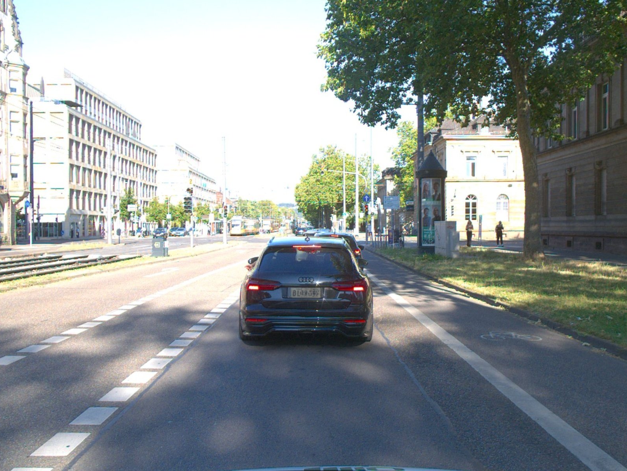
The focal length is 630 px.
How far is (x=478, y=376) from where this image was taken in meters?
6.80

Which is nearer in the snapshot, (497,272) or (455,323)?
(455,323)

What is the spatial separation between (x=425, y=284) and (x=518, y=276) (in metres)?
2.68

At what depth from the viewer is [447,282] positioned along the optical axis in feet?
60.6

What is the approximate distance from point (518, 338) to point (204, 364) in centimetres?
455

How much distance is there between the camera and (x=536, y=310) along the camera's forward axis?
455 inches

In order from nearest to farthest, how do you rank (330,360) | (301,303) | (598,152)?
(330,360) → (301,303) → (598,152)

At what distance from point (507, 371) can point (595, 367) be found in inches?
44.7

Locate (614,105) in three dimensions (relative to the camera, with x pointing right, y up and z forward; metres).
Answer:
(13.83, 5.69, 28.91)

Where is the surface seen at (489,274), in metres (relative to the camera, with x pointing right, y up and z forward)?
(5.42, -1.15, 19.43)

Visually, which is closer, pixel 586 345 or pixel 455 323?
pixel 586 345

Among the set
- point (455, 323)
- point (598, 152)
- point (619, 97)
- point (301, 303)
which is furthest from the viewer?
point (598, 152)

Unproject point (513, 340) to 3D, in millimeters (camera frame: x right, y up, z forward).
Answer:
(2858, -1428, 9028)

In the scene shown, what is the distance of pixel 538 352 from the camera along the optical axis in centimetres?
815

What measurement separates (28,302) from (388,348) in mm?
8132

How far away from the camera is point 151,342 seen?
28.7 feet

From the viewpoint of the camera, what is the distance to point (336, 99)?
75.0 ft

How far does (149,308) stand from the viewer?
12.2 m

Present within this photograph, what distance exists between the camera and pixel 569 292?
13481 millimetres

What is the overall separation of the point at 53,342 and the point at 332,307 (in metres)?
3.81

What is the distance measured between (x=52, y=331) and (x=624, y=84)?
26.8 metres

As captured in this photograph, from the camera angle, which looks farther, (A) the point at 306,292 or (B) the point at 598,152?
(B) the point at 598,152

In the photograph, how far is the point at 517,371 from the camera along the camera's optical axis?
6.95 m
